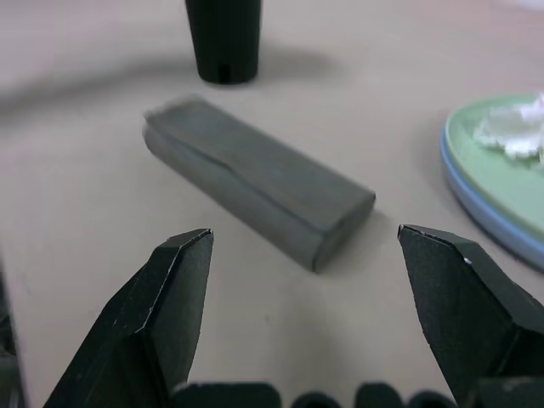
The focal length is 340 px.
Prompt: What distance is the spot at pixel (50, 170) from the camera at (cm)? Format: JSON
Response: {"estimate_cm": 22.9}

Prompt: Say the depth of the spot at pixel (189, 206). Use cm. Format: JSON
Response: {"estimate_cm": 20.8}

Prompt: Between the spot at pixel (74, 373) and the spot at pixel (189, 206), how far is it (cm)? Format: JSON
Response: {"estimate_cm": 15.7}

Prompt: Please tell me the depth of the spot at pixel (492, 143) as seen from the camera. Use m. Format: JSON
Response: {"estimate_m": 0.234}

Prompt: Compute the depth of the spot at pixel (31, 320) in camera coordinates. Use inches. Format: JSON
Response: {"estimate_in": 6.3}

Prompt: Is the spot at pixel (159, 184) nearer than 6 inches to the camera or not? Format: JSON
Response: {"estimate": false}

